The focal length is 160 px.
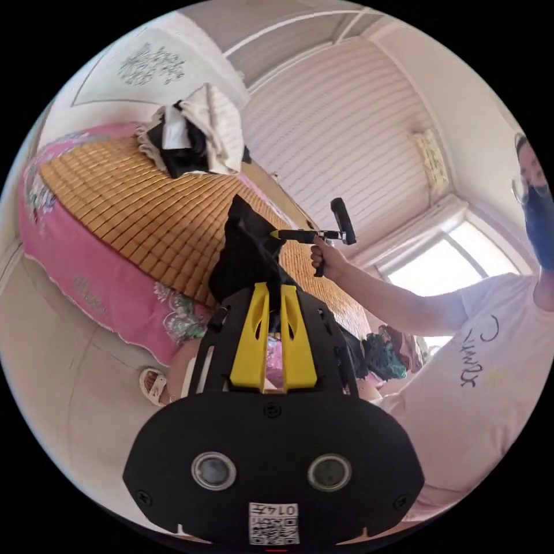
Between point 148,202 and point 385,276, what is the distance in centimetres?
263.5

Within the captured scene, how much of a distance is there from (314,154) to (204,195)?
166.6 centimetres

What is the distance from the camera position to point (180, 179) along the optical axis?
39.9cm

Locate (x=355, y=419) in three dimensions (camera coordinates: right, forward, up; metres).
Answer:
(0.027, 0.041, -0.047)

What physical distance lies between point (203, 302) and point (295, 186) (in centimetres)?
193.0

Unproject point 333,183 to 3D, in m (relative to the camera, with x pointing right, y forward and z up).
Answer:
(0.670, 1.695, 1.211)

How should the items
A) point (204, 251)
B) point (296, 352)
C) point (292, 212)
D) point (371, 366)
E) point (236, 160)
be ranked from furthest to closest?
point (292, 212) > point (371, 366) > point (236, 160) > point (204, 251) > point (296, 352)

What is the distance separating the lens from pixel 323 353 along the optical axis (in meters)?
0.072

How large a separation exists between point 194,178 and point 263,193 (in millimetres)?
609

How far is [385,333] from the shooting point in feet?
2.772

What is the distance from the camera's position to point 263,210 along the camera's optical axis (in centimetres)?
79.8

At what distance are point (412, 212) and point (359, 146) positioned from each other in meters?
1.267

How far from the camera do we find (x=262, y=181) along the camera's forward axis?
118.4 cm

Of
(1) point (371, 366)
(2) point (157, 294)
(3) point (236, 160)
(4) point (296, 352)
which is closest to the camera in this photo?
(4) point (296, 352)

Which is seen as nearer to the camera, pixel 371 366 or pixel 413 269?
pixel 371 366

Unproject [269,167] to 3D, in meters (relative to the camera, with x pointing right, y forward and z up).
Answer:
(-0.102, 1.589, 1.328)

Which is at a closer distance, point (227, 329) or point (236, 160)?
point (227, 329)

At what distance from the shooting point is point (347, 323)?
894 mm

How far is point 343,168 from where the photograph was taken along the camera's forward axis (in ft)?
5.079

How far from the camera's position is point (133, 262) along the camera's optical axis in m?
0.202

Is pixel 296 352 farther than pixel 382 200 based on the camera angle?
No

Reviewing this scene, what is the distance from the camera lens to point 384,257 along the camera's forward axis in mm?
2053

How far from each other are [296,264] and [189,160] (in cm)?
58.8
